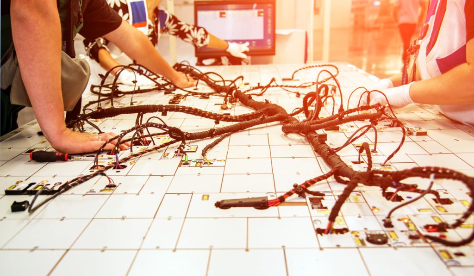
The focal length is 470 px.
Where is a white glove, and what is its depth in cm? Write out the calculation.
Position in the image: (394, 96)
Edges: (370, 99), (409, 95)
Apparent span = √((409 - 370)² + (99 - 95)²) = 39 px
True span ≈ 12.4 cm
Distance from the camera = focal length × true span / apparent span = 470 × 12.4 / 39 = 149.4 cm
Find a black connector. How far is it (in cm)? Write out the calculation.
Position in the image: (244, 203)
Edges: (215, 204), (268, 202)
Apparent span = √((268 - 215)² + (204 - 202)²) = 53 px
True span ≈ 11.6 cm
Distance from the camera = focal length × true span / apparent span = 470 × 11.6 / 53 = 102.9 cm
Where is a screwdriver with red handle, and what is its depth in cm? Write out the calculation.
Position in the image: (48, 156)
Edges: (30, 156), (72, 156)
Apparent span = 72 - 30 = 42 px
True span ≈ 11.3 cm
Distance from the camera = focal length × true span / apparent span = 470 × 11.3 / 42 = 126.5 cm
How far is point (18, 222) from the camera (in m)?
1.025
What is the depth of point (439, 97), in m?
1.364
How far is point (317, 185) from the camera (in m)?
1.111
